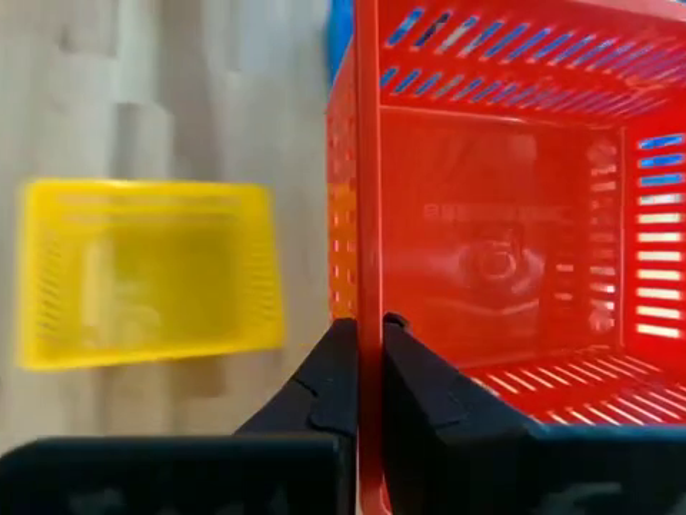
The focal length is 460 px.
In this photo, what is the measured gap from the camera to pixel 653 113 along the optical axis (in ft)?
0.773

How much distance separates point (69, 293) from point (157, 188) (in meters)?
0.096

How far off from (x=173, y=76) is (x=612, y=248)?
1.148 feet

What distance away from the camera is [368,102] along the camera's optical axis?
0.097 metres

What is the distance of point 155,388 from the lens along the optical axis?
314 mm

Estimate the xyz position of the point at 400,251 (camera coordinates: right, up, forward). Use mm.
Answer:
(25, 3, 206)

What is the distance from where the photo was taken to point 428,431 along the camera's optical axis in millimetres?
64

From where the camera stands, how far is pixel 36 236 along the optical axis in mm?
264

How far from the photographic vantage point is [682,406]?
0.645ft

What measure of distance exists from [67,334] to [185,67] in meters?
0.240

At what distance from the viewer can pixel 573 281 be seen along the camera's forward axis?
9.45 inches

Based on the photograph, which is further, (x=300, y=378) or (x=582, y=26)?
(x=582, y=26)

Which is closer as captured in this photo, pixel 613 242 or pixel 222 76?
pixel 613 242

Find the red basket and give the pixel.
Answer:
(356, 265)

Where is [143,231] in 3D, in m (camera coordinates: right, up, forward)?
(-0.150, 0.020, 0.339)

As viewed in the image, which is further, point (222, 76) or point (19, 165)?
point (222, 76)

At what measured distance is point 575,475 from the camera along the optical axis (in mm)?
36

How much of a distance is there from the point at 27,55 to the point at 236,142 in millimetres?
170
